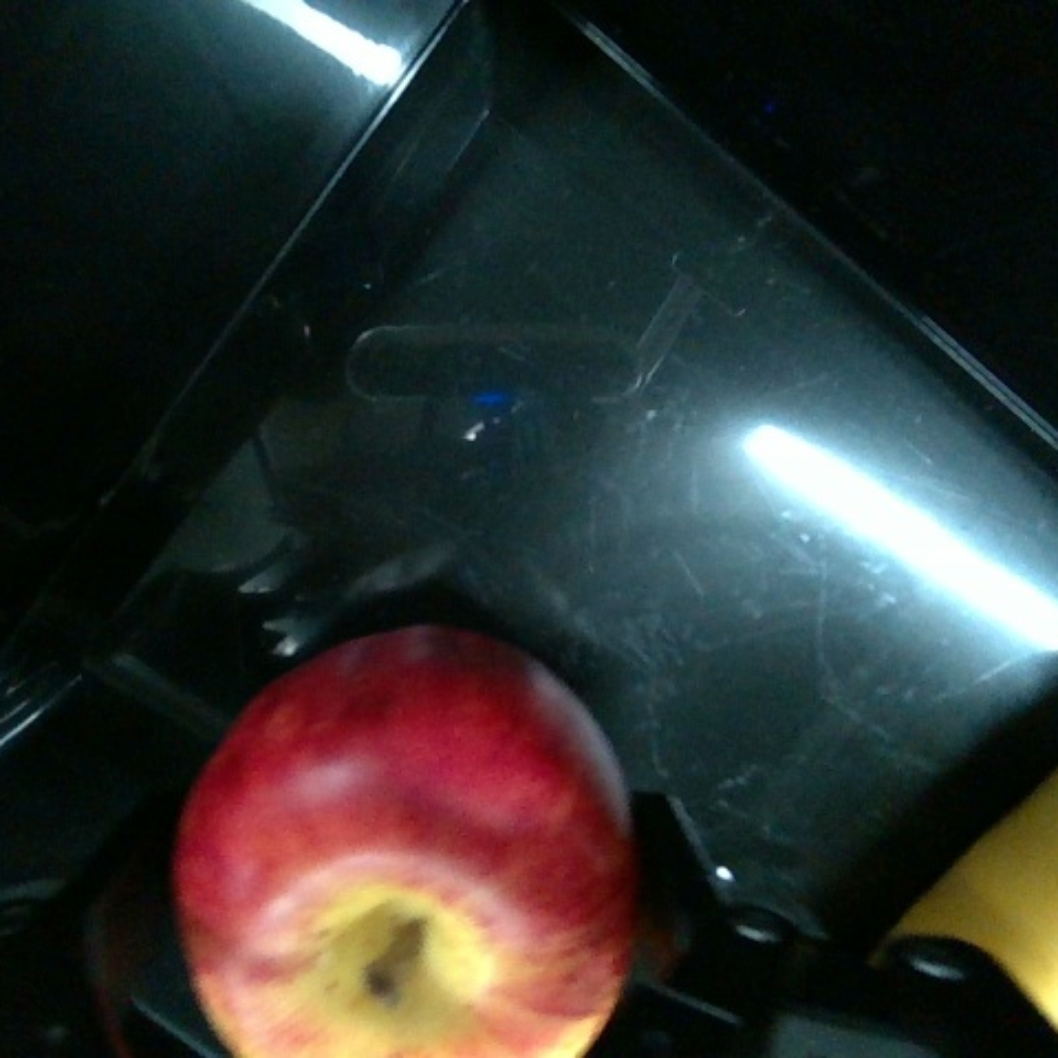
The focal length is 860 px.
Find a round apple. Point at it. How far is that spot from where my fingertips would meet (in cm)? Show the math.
Where the fingertips would meet: pixel (407, 861), depth ≈ 16.4 cm
Round apple: pixel (404, 849), depth ≈ 11.2 cm
Ahead = object depth − fingertip depth = 11.2 − 16.4 = -5.2 cm
Right of the fingertips ≈ 0.3 cm
Down from the fingertips ≈ -2.1 cm
Straight-line distance = √(ahead² + right² + down²) = √((-5.2)² + 0.3² + (-2.1)²) = 5.6 cm
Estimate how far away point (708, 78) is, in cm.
14.8
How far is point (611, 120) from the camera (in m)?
0.151
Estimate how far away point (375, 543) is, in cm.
16.8
